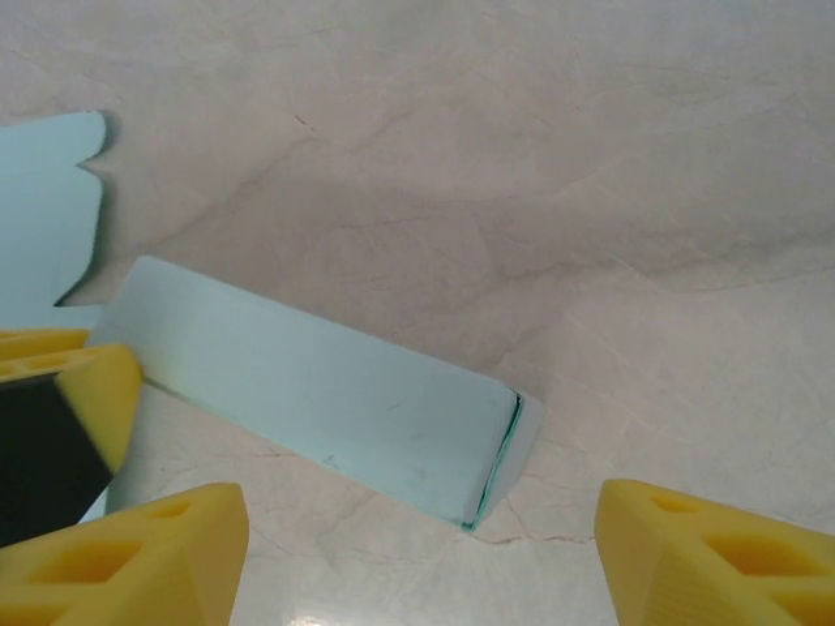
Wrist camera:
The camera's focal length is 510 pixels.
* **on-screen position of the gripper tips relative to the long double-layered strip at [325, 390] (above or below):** below
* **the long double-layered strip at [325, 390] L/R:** left
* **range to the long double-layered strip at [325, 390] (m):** 0.159
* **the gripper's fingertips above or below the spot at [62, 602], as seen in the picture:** above
